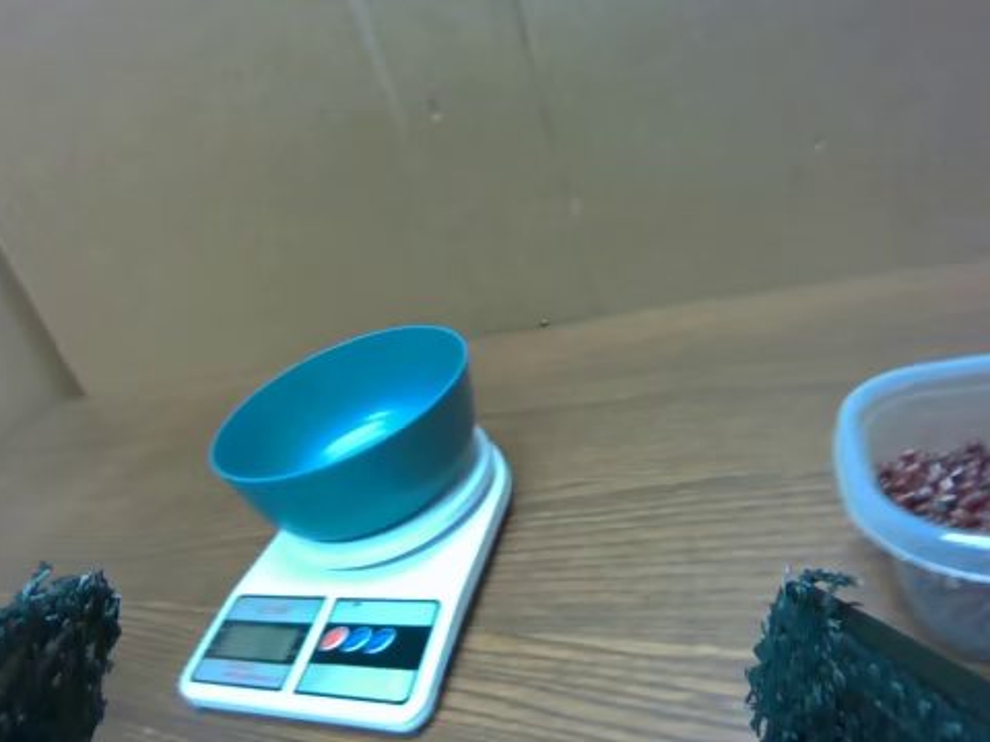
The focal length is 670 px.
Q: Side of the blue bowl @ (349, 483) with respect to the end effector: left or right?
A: Left, judging by the image.
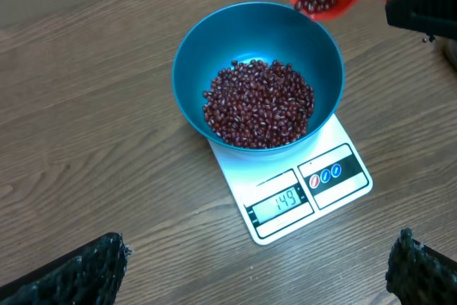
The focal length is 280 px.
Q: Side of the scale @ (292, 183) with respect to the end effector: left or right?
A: Right, judging by the image.
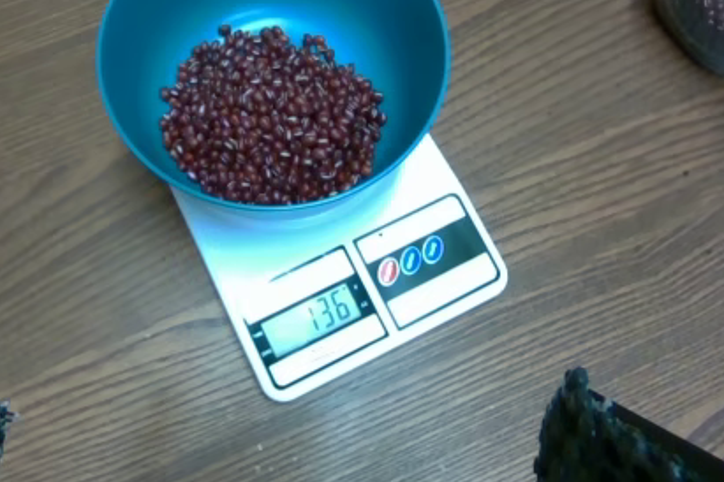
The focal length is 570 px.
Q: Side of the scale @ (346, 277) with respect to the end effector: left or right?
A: Right, judging by the image.
